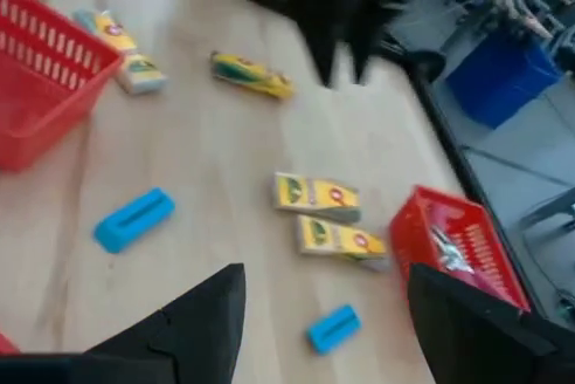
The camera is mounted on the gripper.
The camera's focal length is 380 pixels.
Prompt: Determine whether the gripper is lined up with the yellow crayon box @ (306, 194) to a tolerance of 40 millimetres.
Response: no

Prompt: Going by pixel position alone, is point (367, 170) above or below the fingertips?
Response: above

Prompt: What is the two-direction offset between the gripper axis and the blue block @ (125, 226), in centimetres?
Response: 12.5 centimetres left, 4.5 centimetres down

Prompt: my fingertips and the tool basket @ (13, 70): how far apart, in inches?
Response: 12.6 inches

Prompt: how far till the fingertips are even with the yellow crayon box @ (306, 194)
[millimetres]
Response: 245 millimetres

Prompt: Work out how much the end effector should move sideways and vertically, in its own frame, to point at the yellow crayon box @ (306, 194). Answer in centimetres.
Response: 0.5 centimetres right, 5.4 centimetres down

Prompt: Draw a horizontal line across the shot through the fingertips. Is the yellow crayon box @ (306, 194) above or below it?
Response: above

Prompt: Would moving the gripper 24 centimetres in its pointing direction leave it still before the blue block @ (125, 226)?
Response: no

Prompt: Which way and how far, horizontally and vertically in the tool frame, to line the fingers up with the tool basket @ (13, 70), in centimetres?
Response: 22.8 centimetres left, 5.7 centimetres up

